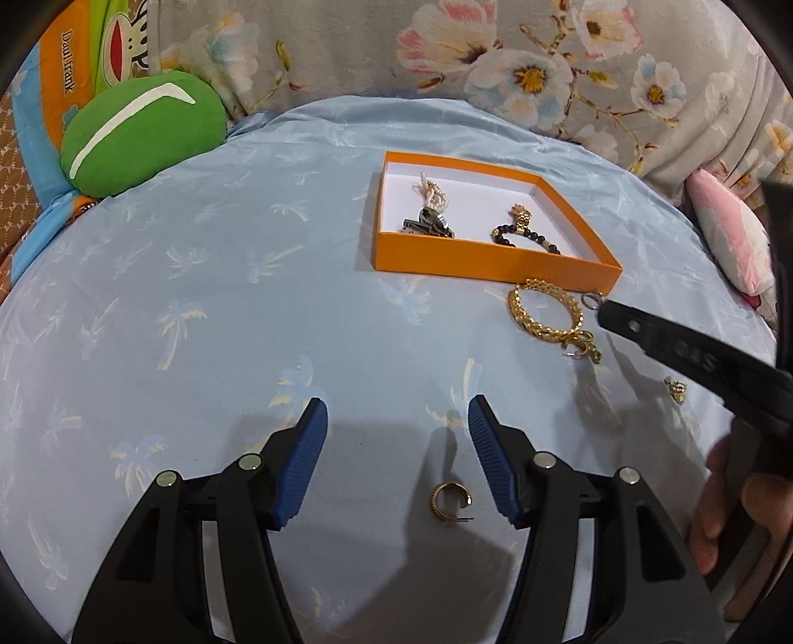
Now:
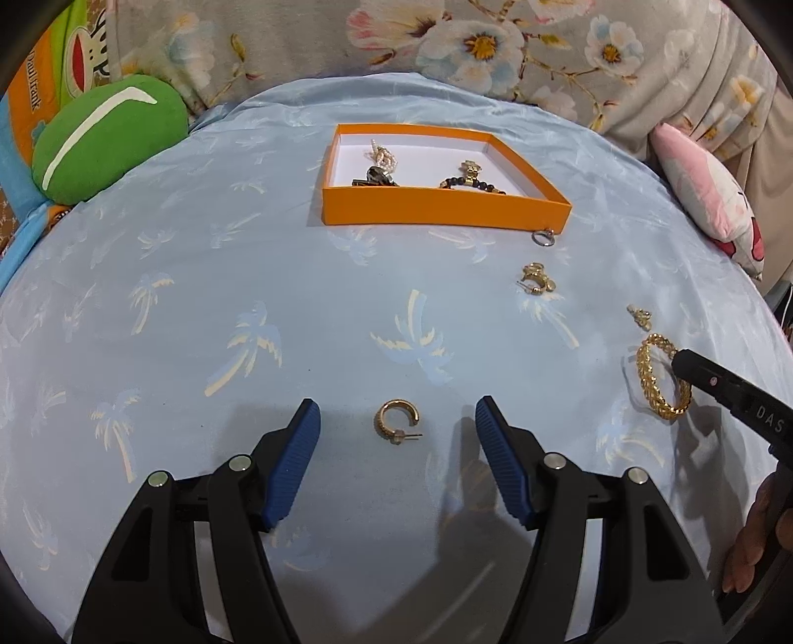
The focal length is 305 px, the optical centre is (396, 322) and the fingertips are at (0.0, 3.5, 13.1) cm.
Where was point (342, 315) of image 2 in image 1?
[396, 383]
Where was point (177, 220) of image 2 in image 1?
[211, 239]
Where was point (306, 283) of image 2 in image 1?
[356, 339]
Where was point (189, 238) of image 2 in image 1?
[224, 264]
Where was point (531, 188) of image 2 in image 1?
[581, 243]
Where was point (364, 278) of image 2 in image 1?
[416, 338]
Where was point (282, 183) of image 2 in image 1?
[326, 211]
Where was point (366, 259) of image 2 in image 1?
[420, 318]
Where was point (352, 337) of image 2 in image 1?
[406, 409]
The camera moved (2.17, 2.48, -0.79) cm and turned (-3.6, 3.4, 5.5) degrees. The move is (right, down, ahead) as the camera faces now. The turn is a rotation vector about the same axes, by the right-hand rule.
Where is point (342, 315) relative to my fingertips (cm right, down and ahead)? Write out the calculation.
Match in image 1: (396, 383)
Lens distortion: small
With the camera's turn undone = (396, 383) rotated by (3.6, -3.4, -5.5) degrees = (383, 364)
Parallax in y = 364 - 315 = 49 px
Pixels from centre = 364 - 322 = 42 px
Depth = (focal length * move down - pixels from centre * move ahead) / parallax = (305 * 2.48 - 42 * (-0.79)) / 49 = (756.4 - (-33.18)) / 49 = 789.58 / 49 = 16.1 cm
Right of the camera = (x - centre x) * depth / focal length = (342 - 396) * 16.1 / 305 = -2.9 cm
Down from the camera = (y - centre y) * depth / focal length = (315 - 322) * 16.1 / 305 = -0.4 cm
From the fingertips = (right, down, depth) - fingertips = (-2.9, -0.4, 16.1) - (0.0, 3.5, 13.1) = (-2.9, -3.9, 3.0) cm
If I closed now, would that point be between the fingertips? no
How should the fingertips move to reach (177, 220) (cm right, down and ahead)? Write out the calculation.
Match in image 1: (211, 239)
Lens distortion: too large to triangulate
Depth by eye: about 22.0 cm
Right of the camera: about -20.6 cm
Down from the camera: about -9.6 cm
From the fingertips = (right, down, depth) - fingertips = (-20.6, -9.6, 22.0) - (0.0, 3.5, 13.1) = (-20.6, -13.1, 8.9) cm
If I closed now, would that point be between the fingertips? no
